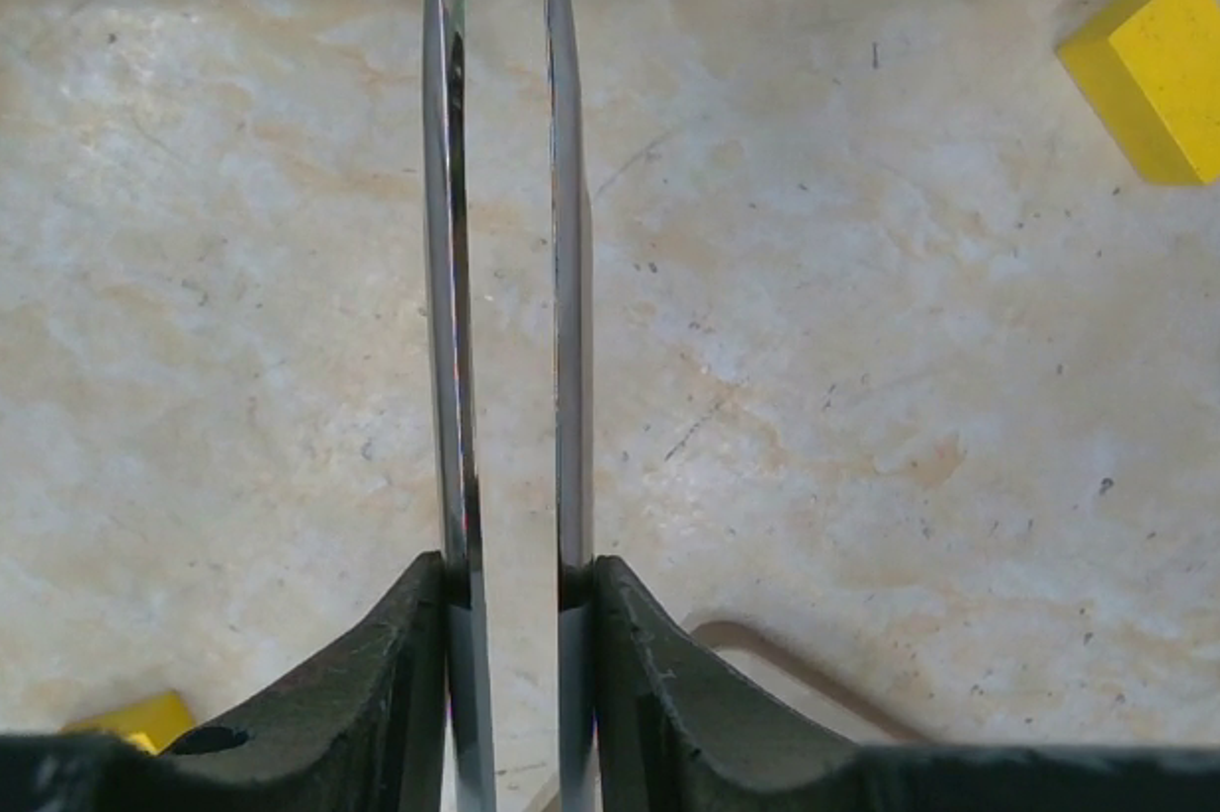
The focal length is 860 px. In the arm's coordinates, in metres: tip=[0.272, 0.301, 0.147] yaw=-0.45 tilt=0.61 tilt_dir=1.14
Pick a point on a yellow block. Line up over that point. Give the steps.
Yellow block: at (1173, 78)
Where the gripper would land: (539, 409)
Gap right in the image ≈ 0.164 m
Gap up in the image ≈ 0.096 m
Image right, in the arm's axes = (cos(yaw), sin(yaw)) = (cos(-0.45), sin(-0.45)) = (0.900, -0.435)
Image up, in the arm's axes = (-sin(yaw), cos(yaw)) = (0.435, 0.900)
Move = gap right · image right + gap up · image up = 0.164 · (0.900, -0.435) + 0.096 · (0.435, 0.900) = (0.189, 0.015) m
New position = tip + move = (0.272, 0.301) + (0.189, 0.015) = (0.461, 0.316) m
Distance to move = √(0.189² + 0.015²) = 0.190 m
Lined up to begin with (within 0.02 m)? 0.190 ≥ 0.02, so no
